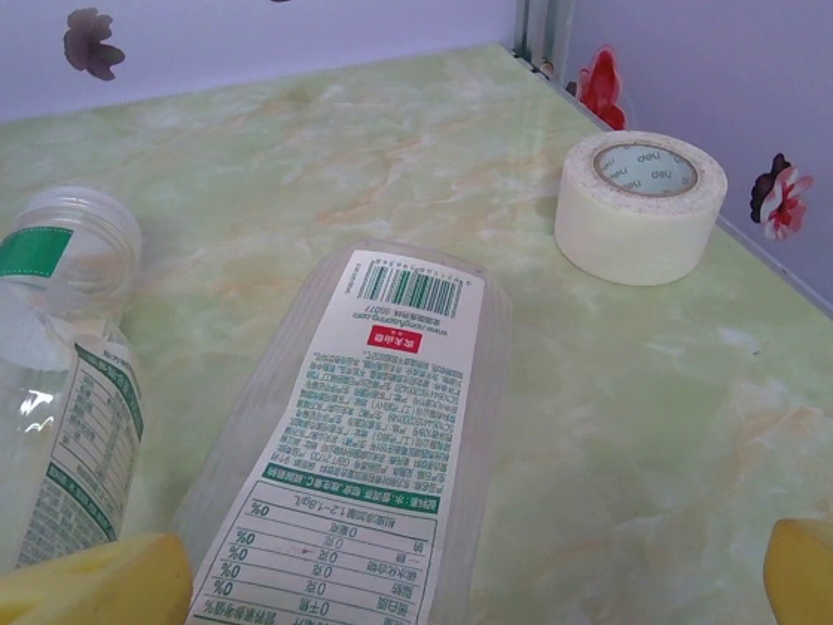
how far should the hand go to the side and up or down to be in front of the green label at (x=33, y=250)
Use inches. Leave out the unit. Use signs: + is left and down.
5.5, -0.7
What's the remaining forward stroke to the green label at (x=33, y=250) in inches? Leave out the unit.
4.2
